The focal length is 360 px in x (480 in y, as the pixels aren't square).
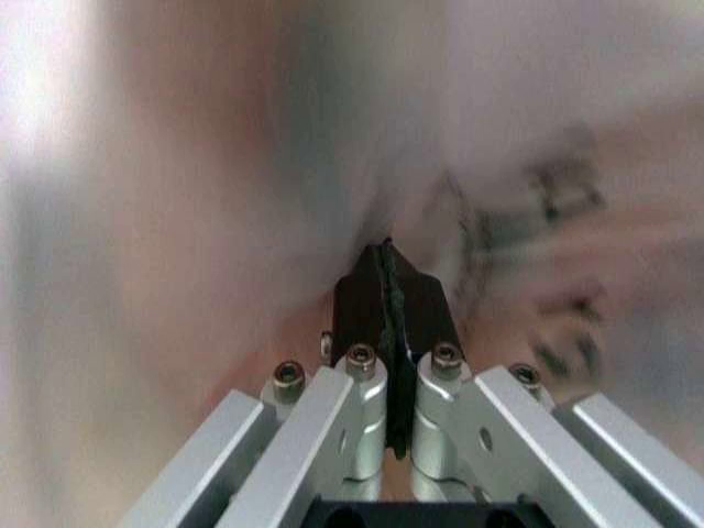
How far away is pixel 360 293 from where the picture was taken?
0.116 metres
